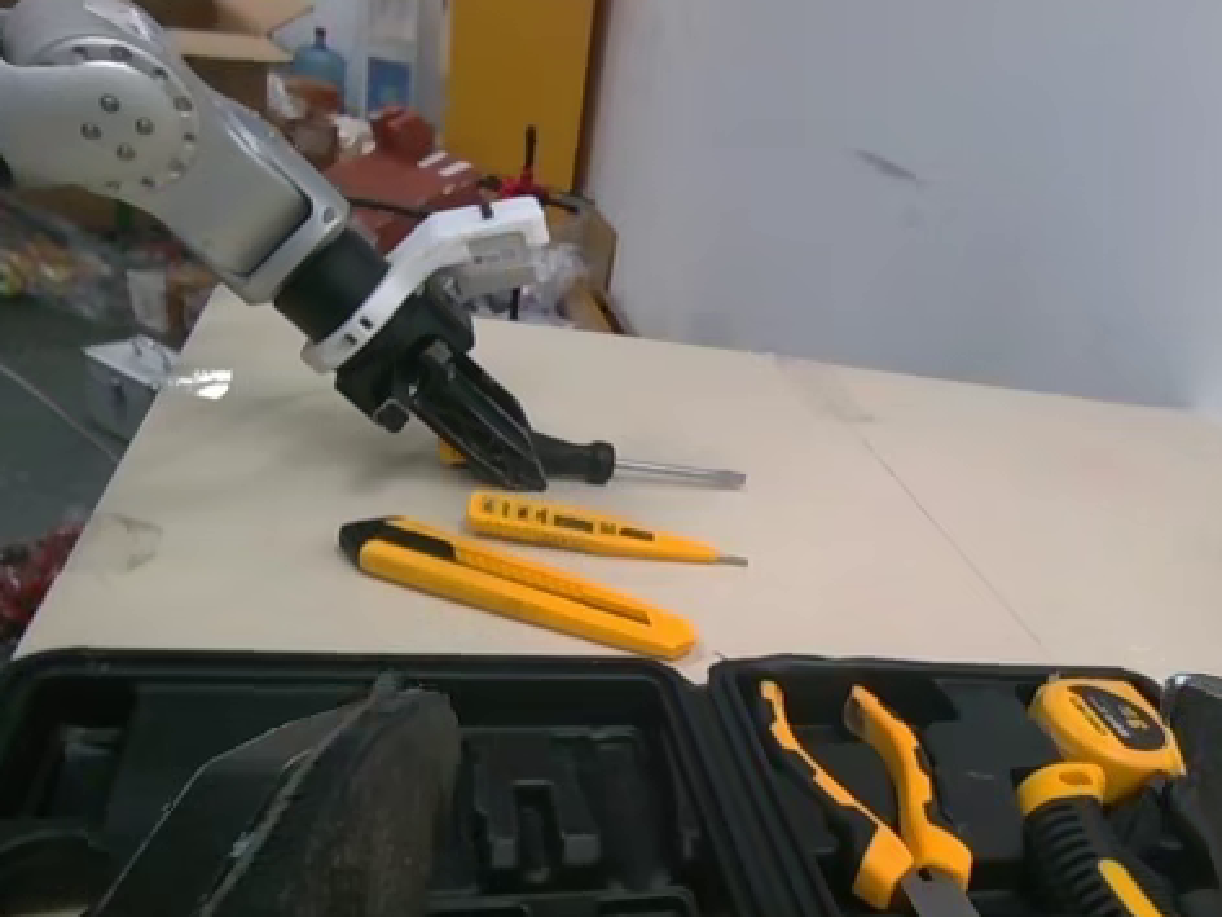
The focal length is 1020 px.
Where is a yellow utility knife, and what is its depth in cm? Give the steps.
Pixel: (397, 550)
Edges: (340, 529), (691, 646)
Apparent span = √((691 - 340)² + (646 - 529)²) = 370 px
Real span ≈ 14.5 cm
Depth = focal length × real span / apparent span = 1020 × 14.5 / 370 = 40.0 cm
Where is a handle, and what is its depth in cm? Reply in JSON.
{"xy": [873, 856], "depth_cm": 27.4}
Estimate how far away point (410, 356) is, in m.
0.44
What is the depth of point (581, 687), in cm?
31.9
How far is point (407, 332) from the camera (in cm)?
43.4
